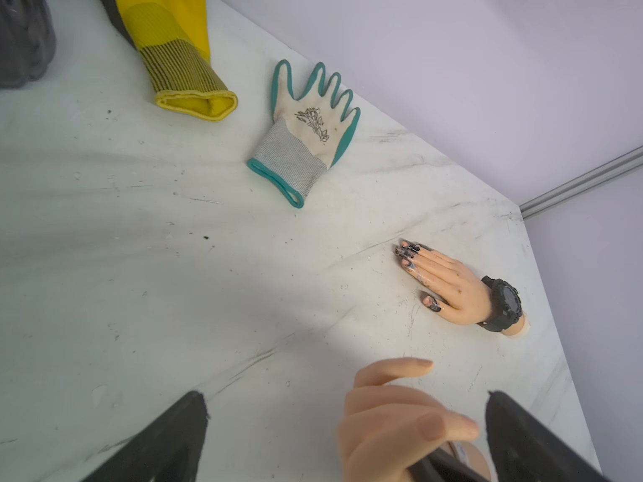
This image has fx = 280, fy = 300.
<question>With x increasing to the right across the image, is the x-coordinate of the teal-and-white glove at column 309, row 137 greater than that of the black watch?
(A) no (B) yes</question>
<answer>(A) no</answer>
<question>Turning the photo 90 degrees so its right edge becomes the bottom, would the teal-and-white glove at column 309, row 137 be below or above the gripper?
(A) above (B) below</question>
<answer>(A) above</answer>
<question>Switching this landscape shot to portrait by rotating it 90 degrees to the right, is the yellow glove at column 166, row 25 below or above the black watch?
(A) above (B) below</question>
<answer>(A) above</answer>
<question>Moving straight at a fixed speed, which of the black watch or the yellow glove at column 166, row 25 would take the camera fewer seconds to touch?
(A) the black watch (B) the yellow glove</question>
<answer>(B) the yellow glove</answer>
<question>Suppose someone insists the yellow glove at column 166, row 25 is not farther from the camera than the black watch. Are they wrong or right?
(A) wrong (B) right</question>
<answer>(B) right</answer>
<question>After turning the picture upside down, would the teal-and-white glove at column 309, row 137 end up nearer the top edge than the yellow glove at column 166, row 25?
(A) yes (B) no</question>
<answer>(A) yes</answer>
